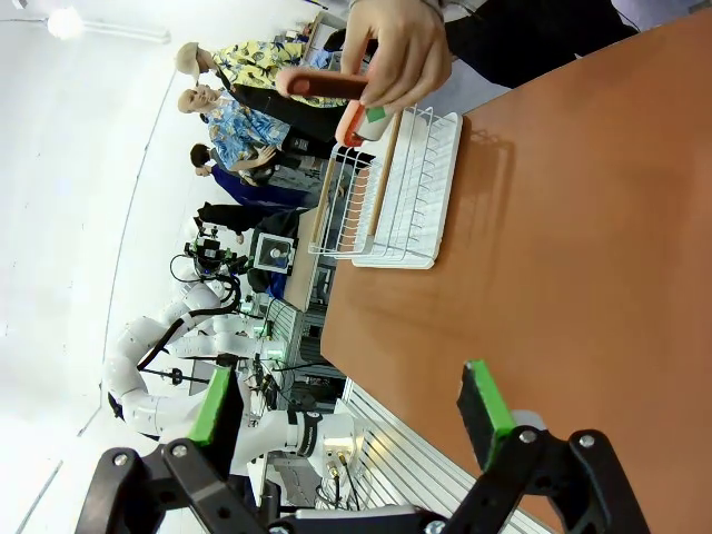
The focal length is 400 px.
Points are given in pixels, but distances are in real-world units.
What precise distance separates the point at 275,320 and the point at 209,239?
5.056ft

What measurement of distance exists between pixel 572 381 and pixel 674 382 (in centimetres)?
13.1

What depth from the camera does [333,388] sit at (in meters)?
2.26

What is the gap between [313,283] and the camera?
2171 mm

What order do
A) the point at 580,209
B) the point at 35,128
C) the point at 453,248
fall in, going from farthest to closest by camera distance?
the point at 35,128, the point at 453,248, the point at 580,209

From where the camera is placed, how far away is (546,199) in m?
0.49

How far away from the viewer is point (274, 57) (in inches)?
68.78

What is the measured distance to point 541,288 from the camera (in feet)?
1.57

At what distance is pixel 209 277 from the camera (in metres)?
1.17

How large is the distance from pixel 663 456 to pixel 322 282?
6.842ft

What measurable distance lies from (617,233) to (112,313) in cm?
539.2

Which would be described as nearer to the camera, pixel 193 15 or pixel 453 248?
pixel 453 248

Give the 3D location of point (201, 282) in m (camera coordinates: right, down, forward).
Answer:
(-0.478, 0.024, 1.181)

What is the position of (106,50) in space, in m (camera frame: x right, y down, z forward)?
(-3.324, -2.966, 3.999)

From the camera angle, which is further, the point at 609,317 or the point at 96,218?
the point at 96,218

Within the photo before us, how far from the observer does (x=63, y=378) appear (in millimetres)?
4227

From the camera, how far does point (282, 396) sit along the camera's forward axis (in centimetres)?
210.9

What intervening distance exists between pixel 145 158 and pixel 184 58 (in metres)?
3.23

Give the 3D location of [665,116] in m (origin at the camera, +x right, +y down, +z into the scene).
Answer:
(0.340, -0.174, 0.324)

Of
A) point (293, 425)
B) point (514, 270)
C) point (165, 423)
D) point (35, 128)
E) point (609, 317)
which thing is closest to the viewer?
point (609, 317)

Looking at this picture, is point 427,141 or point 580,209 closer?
point 580,209

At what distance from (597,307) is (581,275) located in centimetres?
4.7

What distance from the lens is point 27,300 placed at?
397.1 cm
